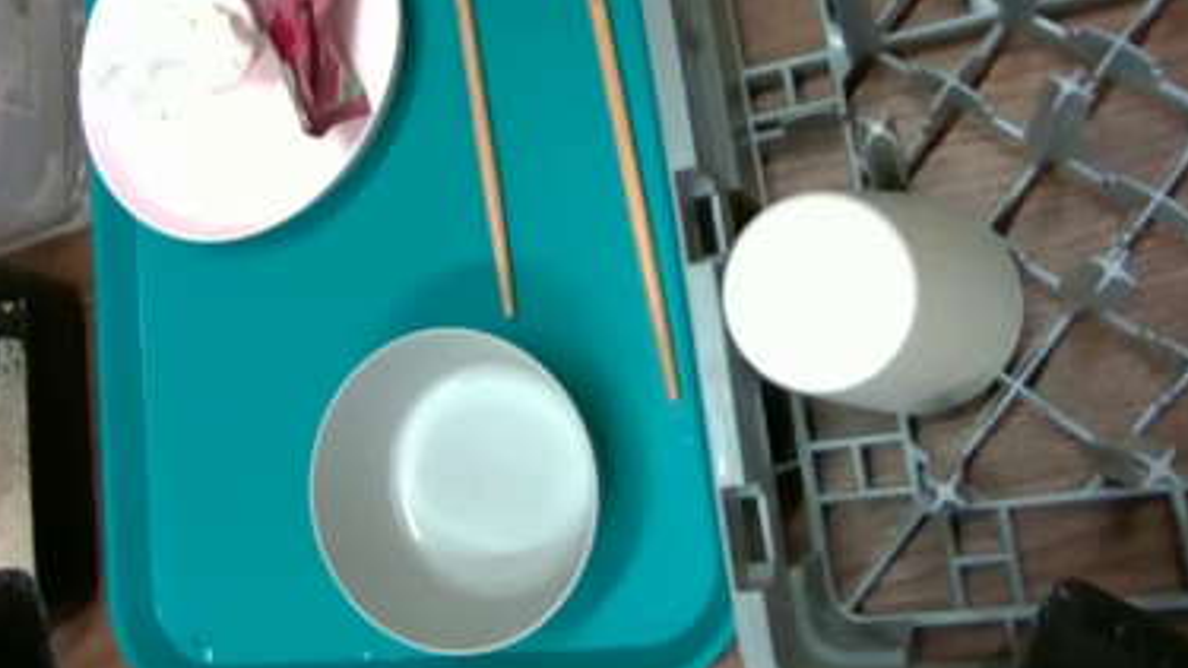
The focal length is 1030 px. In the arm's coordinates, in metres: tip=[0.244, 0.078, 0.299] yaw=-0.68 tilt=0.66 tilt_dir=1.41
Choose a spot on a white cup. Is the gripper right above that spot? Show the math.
White cup: at (869, 277)
Spot straight below the gripper: (830, 456)
Gap right in the image ≈ 0.020 m
Gap up in the image ≈ 0.053 m
Image right, in the arm's axes = (cos(yaw), sin(yaw)) = (cos(-0.68), sin(-0.68)) = (0.778, -0.629)
Image up, in the arm's axes = (-sin(yaw), cos(yaw)) = (0.629, 0.778)
Move = gap right × image right + gap up × image up = 0.020 × (0.778, -0.629) + 0.053 × (0.629, 0.778) = (0.049, 0.029) m
New position = tip + move = (0.244, 0.078) + (0.049, 0.029) = (0.293, 0.107) m
Length of the move = √(0.049² + 0.029²) = 0.057 m
Lined up (within 0.02 m)? 0.057 ≥ 0.02, so no
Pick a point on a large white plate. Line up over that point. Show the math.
Large white plate: at (220, 175)
Spot straight below the gripper: (830, 456)
Gap right in the image ≈ -0.283 m
Gap up in the image ≈ 0.125 m
Image right, in the arm's axes = (cos(yaw), sin(yaw)) = (cos(-0.68), sin(-0.68)) = (0.778, -0.629)
Image up, in the arm's axes = (-sin(yaw), cos(yaw)) = (0.629, 0.778)
Move = gap right × image right + gap up × image up = -0.283 × (0.778, -0.629) + 0.125 × (0.629, 0.778) = (-0.142, 0.275) m
New position = tip + move = (0.244, 0.078) + (-0.142, 0.275) = (0.102, 0.353) m
Length of the move = √((-0.142)² + 0.275²) = 0.309 m
Lined up to begin with (within 0.02 m)? 0.309 ≥ 0.02, so no
